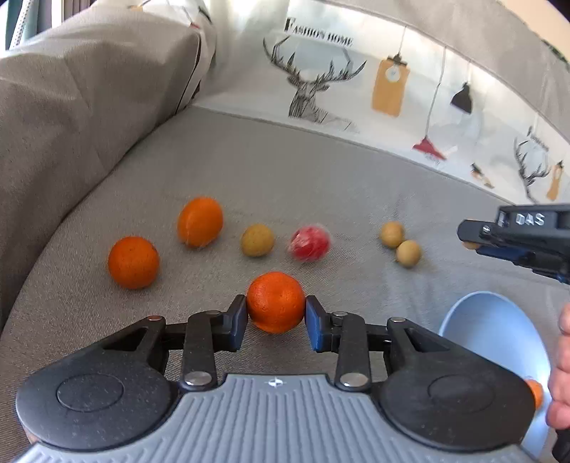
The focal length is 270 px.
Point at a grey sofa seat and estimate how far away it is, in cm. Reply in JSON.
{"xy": [276, 176], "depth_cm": 29.7}
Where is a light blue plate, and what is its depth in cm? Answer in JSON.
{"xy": [483, 322], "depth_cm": 19.9}
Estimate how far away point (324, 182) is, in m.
0.307
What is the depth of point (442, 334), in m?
0.163
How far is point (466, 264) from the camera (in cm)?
26.2
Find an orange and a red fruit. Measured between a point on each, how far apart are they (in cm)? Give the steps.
Orange: at (276, 296), depth ~ 14.1 cm
Red fruit: at (309, 245), depth ~ 20.9 cm
Offset in the image plane ~ 3.6 cm
Depth offset = 20.9 - 14.1 = 6.8 cm
Total distance = sqrt(offset in the image plane**2 + depth offset**2) = sqrt(3.6**2 + 6.8**2) = 7.7 cm
